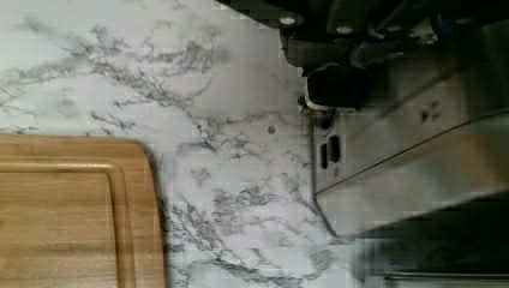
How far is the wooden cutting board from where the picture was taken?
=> 8.7 inches.
